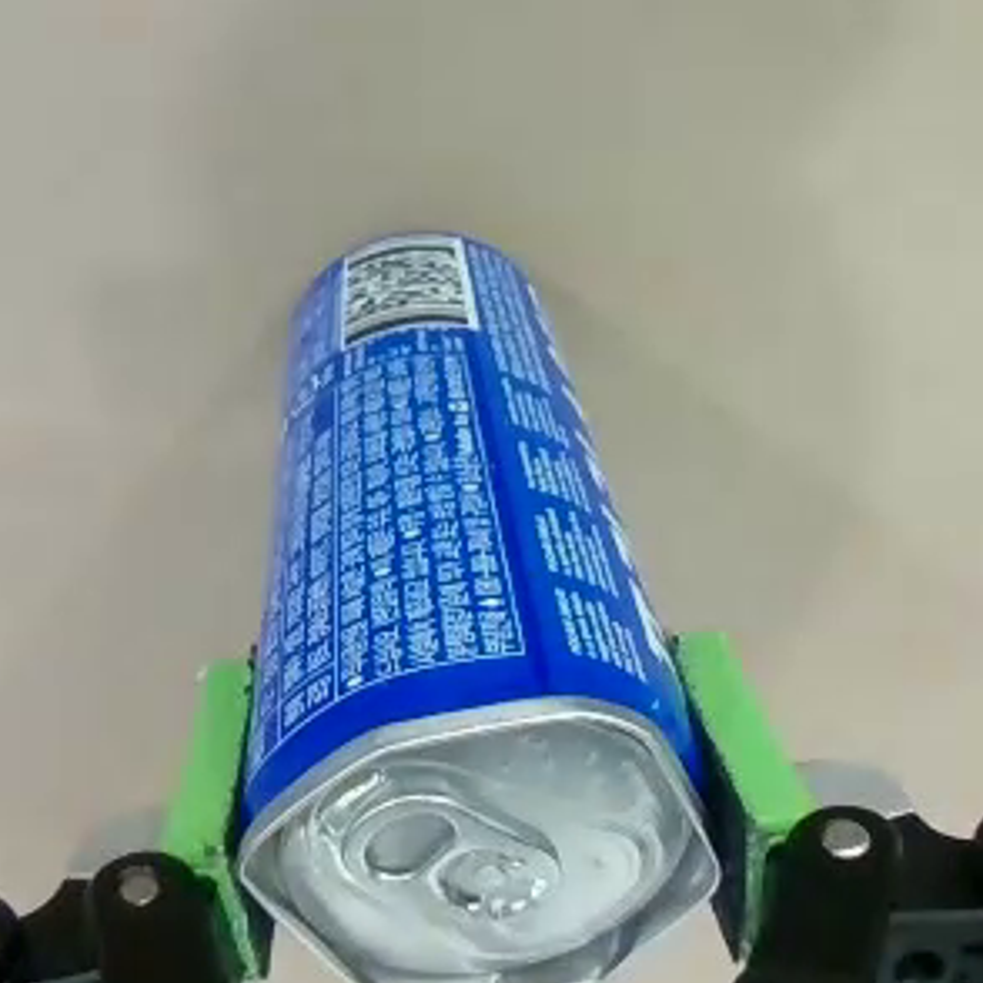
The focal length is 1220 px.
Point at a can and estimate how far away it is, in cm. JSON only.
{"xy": [476, 830], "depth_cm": 10.8}
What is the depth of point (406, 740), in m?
0.104
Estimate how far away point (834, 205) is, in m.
0.230
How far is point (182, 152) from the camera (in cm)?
22.3
